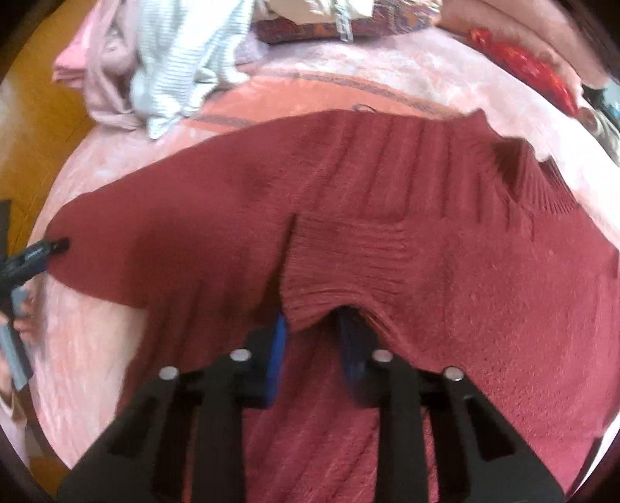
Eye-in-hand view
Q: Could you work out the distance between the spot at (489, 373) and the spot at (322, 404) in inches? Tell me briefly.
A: Straight line: 3.7 inches.
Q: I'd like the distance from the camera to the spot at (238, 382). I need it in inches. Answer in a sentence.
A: It's about 2.7 inches away.
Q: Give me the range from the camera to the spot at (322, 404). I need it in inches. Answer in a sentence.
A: It's about 4.2 inches away.
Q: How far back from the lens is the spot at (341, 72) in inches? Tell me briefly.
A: Somewhere near 8.4 inches.
